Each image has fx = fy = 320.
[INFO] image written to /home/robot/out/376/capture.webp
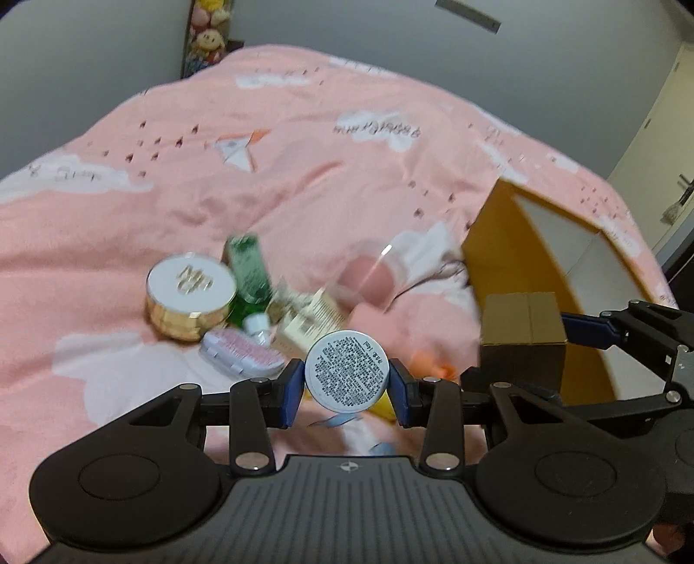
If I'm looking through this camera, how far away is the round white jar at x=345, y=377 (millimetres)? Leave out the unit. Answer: 138
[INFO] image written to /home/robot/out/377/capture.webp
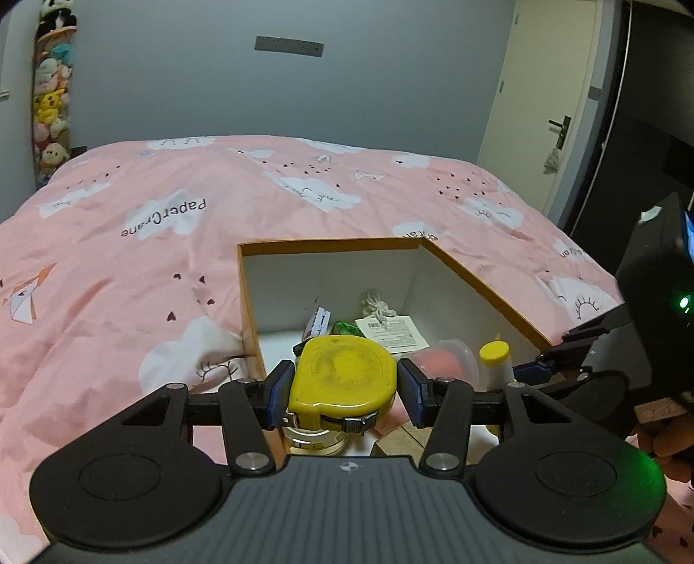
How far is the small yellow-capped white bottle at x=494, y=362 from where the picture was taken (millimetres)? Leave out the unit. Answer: 206
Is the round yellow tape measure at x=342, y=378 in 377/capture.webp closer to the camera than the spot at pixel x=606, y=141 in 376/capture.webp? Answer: Yes.
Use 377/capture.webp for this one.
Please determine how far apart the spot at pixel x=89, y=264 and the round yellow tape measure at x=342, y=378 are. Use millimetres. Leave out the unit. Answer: 457
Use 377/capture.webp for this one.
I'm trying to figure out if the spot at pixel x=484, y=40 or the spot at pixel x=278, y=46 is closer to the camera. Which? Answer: spot at pixel x=278, y=46
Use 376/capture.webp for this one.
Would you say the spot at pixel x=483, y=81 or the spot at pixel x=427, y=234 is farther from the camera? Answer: spot at pixel x=483, y=81
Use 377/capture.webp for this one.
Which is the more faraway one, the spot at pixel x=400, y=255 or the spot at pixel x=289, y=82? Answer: spot at pixel x=289, y=82
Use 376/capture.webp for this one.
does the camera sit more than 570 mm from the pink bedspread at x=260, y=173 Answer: No.
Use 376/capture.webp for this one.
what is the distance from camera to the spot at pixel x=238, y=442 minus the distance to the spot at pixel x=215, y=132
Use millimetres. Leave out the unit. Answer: -380
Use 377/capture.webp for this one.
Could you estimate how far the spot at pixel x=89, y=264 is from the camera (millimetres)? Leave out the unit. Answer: 370
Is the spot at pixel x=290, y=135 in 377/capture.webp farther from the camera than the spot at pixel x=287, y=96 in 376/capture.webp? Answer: Yes.
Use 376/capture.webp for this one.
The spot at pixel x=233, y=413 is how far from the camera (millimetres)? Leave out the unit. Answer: 81
